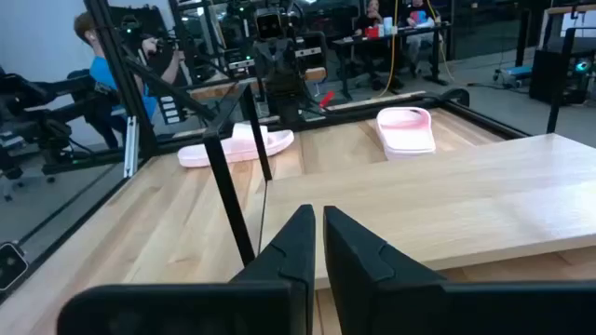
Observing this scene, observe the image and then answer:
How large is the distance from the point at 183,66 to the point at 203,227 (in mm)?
1690

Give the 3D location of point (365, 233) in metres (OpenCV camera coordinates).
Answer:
(0.019, 0.018, 0.082)

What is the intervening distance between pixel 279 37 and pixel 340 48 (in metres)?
4.060

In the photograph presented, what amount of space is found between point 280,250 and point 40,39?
3899 mm

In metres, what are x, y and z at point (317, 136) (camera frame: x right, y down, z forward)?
(0.048, -0.065, 0.699)

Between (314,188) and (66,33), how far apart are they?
359.5cm

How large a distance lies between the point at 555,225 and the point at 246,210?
0.353m

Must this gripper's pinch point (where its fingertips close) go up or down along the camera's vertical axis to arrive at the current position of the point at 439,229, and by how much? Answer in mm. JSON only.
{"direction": "down", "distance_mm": 41}

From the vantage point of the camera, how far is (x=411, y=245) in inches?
10.43

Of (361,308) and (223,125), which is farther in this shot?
(223,125)

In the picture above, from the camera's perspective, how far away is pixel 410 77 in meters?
4.756

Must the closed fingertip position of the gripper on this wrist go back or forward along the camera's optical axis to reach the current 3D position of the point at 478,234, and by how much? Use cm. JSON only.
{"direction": "forward", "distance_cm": 15.3}

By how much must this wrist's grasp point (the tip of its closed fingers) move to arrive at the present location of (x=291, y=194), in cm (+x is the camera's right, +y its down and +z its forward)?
(-1.6, 1.9, 27.3)

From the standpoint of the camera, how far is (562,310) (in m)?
0.036

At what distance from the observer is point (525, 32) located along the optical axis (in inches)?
144.19

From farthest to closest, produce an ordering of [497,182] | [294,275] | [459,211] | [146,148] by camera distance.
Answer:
[146,148] > [497,182] > [459,211] > [294,275]

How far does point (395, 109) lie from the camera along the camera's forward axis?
0.643 meters

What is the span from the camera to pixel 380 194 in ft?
1.139

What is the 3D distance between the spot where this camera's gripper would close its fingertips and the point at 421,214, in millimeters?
226

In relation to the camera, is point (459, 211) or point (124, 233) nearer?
point (459, 211)

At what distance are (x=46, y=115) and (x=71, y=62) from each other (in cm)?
286.6

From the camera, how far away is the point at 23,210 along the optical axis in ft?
8.692

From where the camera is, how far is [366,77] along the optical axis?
4.773 m

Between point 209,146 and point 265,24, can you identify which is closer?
point 209,146

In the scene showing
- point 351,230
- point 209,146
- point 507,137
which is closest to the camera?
point 351,230

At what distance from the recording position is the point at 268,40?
0.558 meters

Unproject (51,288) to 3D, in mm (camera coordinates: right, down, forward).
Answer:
(-291, 148, 360)
